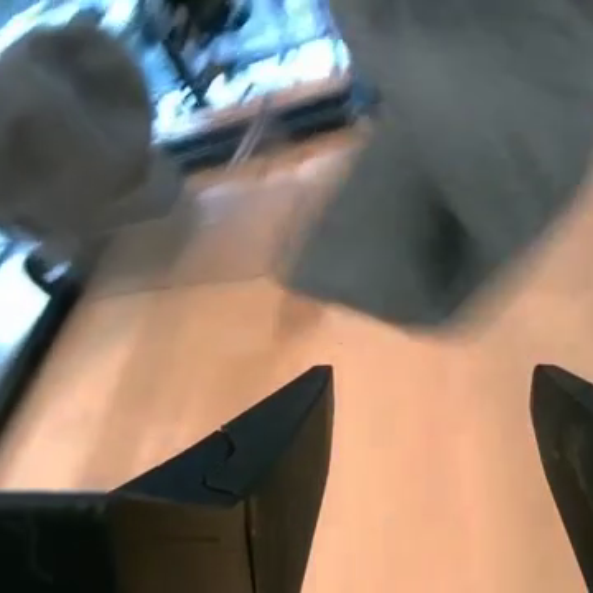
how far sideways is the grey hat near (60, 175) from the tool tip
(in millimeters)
Left: 271 mm.
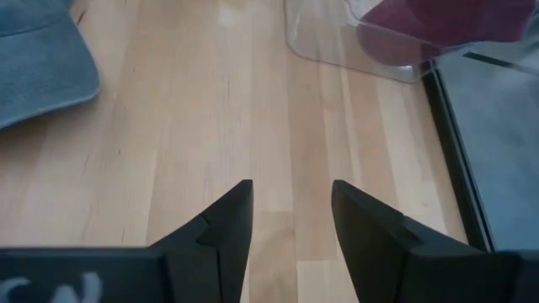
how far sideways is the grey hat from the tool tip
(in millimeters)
Left: 191 mm.
